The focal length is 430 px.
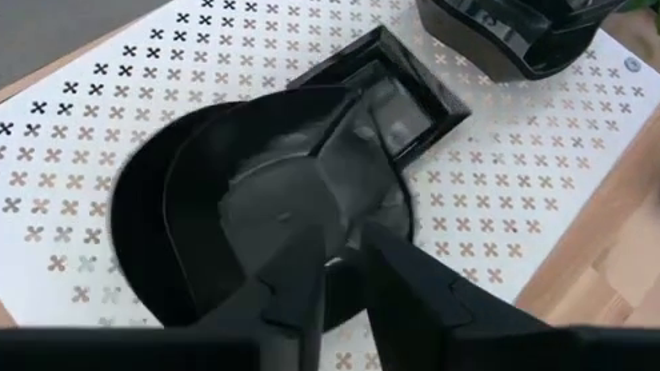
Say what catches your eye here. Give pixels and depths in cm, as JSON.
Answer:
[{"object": "square black plate", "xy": [390, 92], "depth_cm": 21.0}, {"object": "round black plate", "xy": [263, 212], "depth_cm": 16.3}]

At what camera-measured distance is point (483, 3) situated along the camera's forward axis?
23.4 centimetres

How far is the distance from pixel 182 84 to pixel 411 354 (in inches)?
6.65

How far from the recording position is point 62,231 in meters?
0.167

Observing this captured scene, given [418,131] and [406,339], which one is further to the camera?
[418,131]

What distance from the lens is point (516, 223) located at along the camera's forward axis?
0.205 meters

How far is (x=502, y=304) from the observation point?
0.067m

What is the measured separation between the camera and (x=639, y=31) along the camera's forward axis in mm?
461

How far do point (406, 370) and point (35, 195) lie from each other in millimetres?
165

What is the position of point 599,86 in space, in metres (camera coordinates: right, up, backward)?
(0.148, 0.055, -0.243)

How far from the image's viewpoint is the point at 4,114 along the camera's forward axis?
178 mm

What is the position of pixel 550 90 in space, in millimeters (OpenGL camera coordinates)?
(118, 52, -237)

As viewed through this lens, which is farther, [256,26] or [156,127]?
[256,26]

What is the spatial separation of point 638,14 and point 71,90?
21.47 inches

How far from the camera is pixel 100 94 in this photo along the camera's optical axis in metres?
0.190

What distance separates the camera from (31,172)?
172 millimetres

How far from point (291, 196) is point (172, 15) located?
12.1cm

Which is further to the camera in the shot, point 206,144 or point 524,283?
point 524,283
